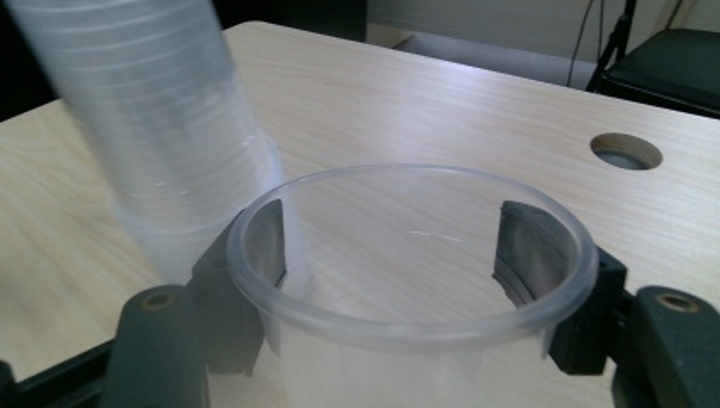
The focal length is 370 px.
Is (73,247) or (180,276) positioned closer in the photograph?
(180,276)

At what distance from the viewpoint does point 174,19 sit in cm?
10.7

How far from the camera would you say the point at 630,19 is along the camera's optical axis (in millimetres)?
844

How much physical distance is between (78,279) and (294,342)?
24.0cm

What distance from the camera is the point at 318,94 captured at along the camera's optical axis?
0.396m

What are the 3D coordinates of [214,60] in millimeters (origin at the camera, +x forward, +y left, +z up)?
(121, 48, 47)

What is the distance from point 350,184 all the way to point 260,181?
0.122ft

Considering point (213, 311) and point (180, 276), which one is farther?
point (180, 276)

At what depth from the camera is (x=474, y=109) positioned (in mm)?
354

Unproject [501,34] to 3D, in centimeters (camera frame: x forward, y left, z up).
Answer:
(157.6, -61.1, 72.4)

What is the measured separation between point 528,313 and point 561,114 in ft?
1.088

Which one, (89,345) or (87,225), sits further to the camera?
(87,225)

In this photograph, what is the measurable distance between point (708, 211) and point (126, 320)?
1.069 feet

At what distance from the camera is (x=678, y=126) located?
0.313 metres

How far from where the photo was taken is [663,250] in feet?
0.732

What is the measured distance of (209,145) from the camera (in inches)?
4.97

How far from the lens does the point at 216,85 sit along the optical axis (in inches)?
4.84
